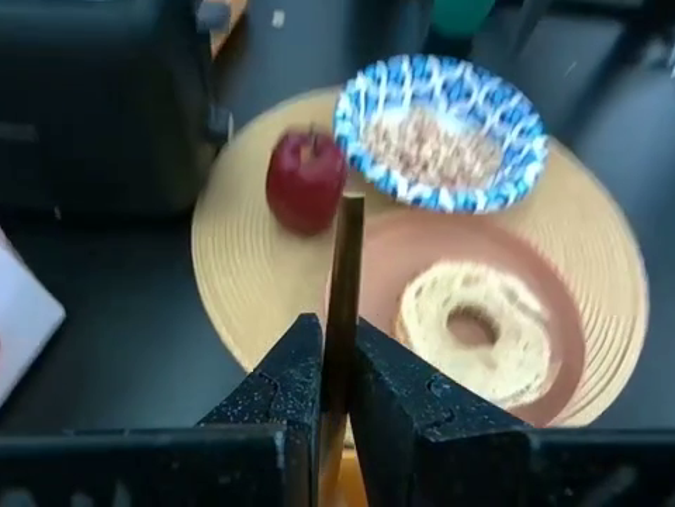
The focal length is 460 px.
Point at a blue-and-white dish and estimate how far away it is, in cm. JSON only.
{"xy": [442, 83], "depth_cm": 44.6}
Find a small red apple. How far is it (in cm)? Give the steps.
Location: (307, 164)
Edges: (292, 230), (317, 132)
Apparent span = sqrt((317 - 292)^2 + (230 - 132)^2) = 101 px
Actual span: about 7.6 cm
Depth = focal length * actual span / apparent span = 460 * 7.6 / 101 = 34.6 cm
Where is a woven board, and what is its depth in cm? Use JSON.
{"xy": [260, 266], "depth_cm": 36.1}
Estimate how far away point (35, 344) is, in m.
0.306
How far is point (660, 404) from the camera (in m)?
0.318
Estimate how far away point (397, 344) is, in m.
0.088
